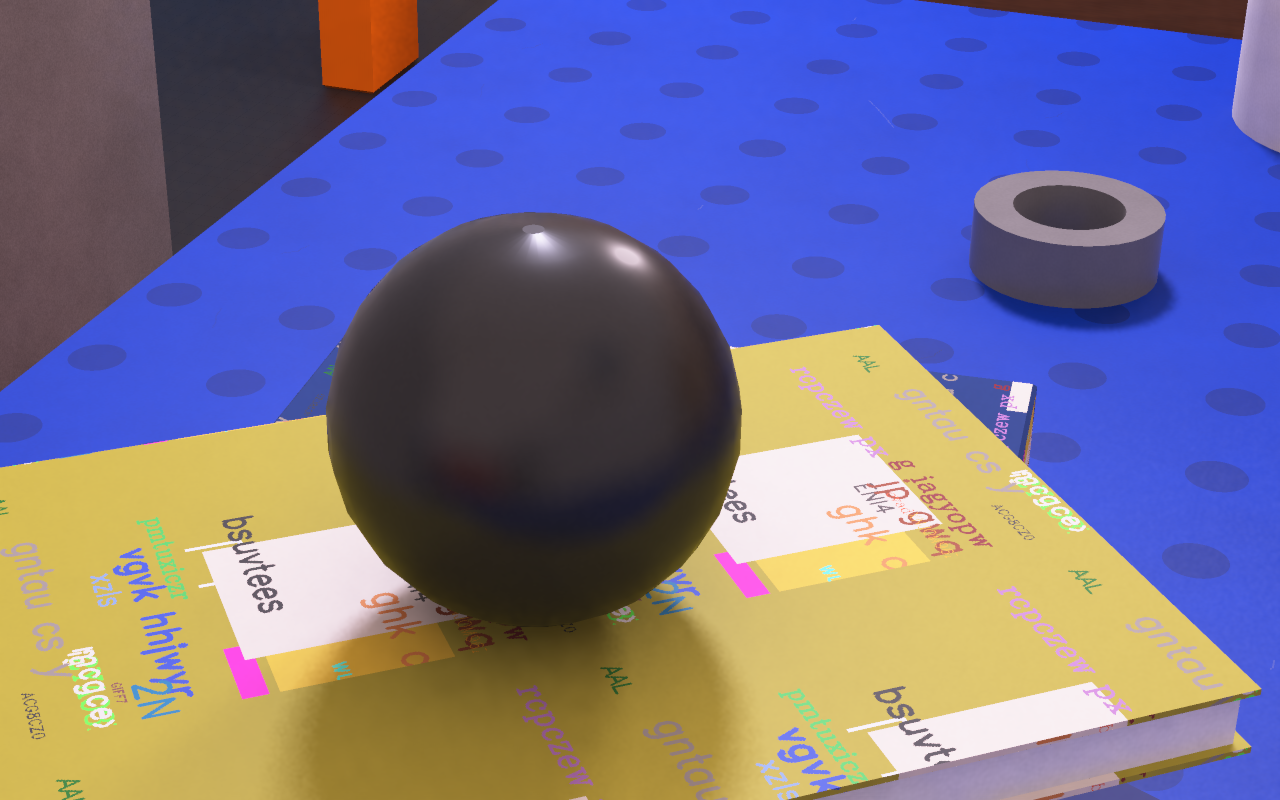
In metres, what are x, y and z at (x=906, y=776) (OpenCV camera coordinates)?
(0.034, 0.048, 0.293)

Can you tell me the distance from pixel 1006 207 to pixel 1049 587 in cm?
33.4

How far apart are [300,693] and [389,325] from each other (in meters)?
0.05

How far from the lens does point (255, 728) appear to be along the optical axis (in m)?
0.30

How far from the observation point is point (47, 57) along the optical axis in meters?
0.93

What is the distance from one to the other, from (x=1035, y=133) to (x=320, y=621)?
482mm

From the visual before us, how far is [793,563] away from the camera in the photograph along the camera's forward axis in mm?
335

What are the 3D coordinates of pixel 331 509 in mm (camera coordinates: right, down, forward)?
(-47, 17, 347)

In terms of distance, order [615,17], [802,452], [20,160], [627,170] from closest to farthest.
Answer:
[802,452], [627,170], [615,17], [20,160]

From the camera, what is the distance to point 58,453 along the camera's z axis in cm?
55.8

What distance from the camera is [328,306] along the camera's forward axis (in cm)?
63.2

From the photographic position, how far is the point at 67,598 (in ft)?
1.06

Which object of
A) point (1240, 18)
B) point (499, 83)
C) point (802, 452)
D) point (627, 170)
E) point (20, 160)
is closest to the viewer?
point (802, 452)

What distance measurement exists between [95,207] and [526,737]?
0.73 m

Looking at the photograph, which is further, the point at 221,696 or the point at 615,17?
the point at 615,17

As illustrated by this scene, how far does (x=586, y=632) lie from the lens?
1.046ft

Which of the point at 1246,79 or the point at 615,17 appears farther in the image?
the point at 615,17

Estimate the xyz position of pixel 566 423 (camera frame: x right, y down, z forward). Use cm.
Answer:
(-0.9, 0.3, 28.6)

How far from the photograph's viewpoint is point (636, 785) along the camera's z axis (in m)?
0.29

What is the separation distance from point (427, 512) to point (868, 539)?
79 millimetres

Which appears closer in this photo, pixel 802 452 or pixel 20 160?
pixel 802 452

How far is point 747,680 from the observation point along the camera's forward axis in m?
0.31

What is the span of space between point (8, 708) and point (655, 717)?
0.280 feet
